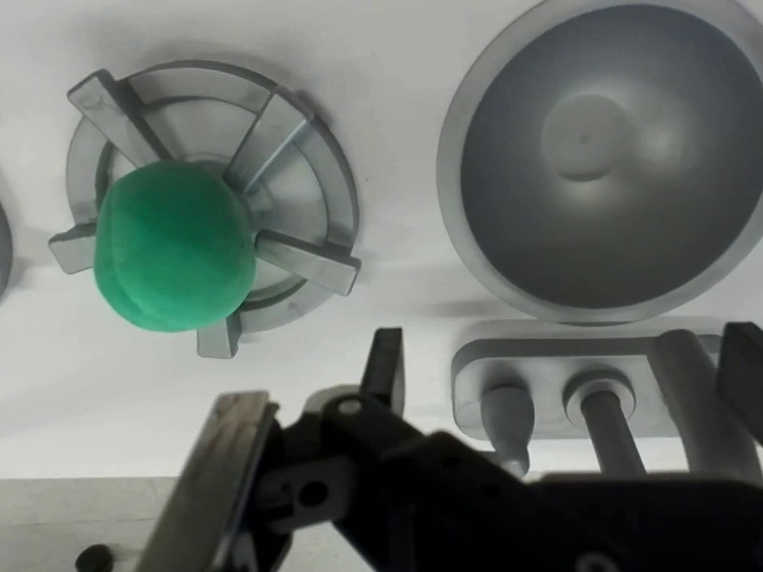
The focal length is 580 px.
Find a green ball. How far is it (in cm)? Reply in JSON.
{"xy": [176, 249], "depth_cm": 20.7}
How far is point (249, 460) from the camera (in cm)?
9.7
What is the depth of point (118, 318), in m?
0.298
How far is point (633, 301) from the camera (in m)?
0.284
